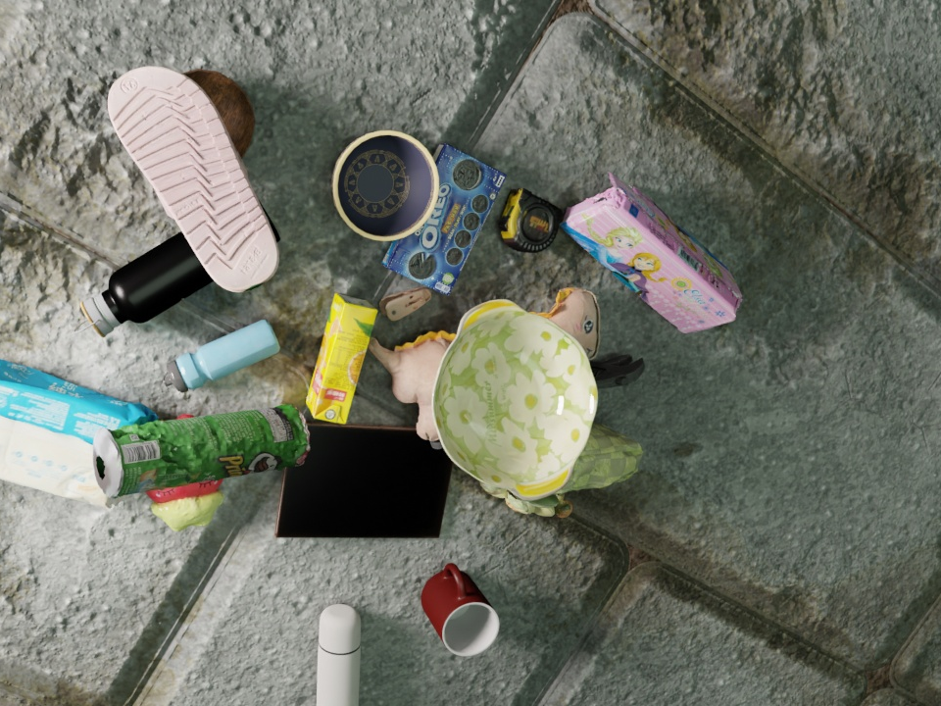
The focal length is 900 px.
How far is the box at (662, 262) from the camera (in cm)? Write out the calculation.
Endpoints: (586, 199), (728, 323)
Real size ≈ 22.1 cm
Size in the image = sqrt((728 - 586)^2 + (323 - 199)^2) = 189 px
Distance = focal length * real size / size in the image = 900 * 22.1 / 189 = 105.2 cm
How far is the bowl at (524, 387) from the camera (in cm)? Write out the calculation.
Endpoints: (514, 303), (514, 496)
Real size ≈ 21.0 cm
Size in the image = 496 - 303 = 193 px
Distance = focal length * real size / size in the image = 900 * 21.0 / 193 = 97.9 cm
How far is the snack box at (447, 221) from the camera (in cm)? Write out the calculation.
Endpoints: (474, 157), (413, 281)
Real size ≈ 15.3 cm
Size in the image = sqrt((474 - 413)^2 + (281 - 157)^2) = 138 px
Distance = focal length * real size / size in the image = 900 * 15.3 / 138 = 99.8 cm
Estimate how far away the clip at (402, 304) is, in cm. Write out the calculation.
Endpoints: (384, 313), (429, 289)
Real size ≈ 5.7 cm
Size in the image = sqrt((429 - 384)^2 + (313 - 289)^2) = 51 px
Distance = focal length * real size / size in the image = 900 * 5.7 / 51 = 100.6 cm
